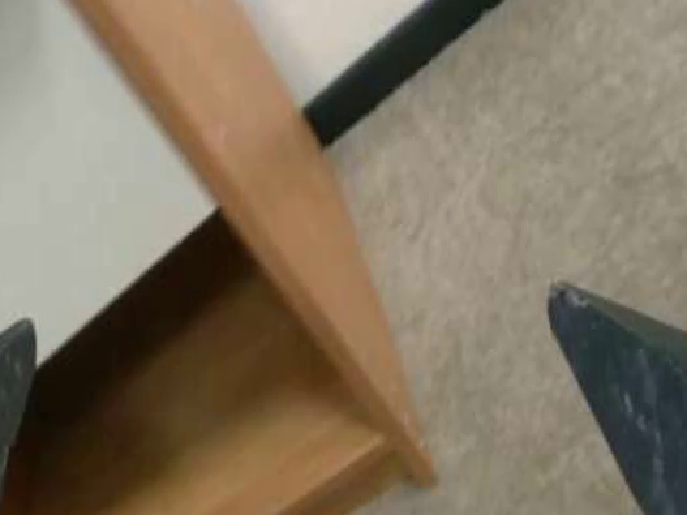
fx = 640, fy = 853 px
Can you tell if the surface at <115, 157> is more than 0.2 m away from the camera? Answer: Yes.
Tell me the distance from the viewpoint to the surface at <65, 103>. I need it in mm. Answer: 296 mm.
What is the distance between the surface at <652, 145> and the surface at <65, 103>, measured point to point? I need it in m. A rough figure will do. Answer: 0.47 m.
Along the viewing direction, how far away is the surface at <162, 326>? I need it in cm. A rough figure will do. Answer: 64 cm.
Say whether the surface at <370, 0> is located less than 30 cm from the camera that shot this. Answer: No.
